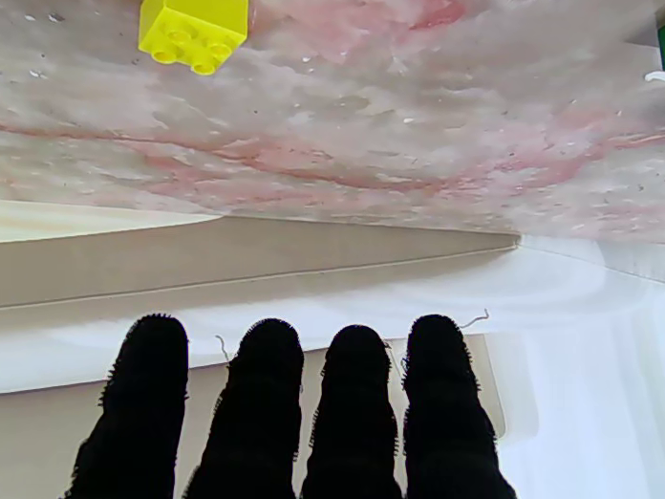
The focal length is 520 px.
The point at (273, 131) sits 33.2cm from the camera.
Checking the point at (163, 222) against the point at (508, 86), the one with less depth is the point at (508, 86).
Comparing the point at (168, 253) with the point at (529, 277), the nearer to the camera is the point at (168, 253).
The point at (508, 86) and the point at (273, 131) sit about 14.2cm from each other.
Seen from the camera, the point at (618, 156) lies at a depth of 38.2cm.
The depth of the point at (656, 306) is 73.0cm.
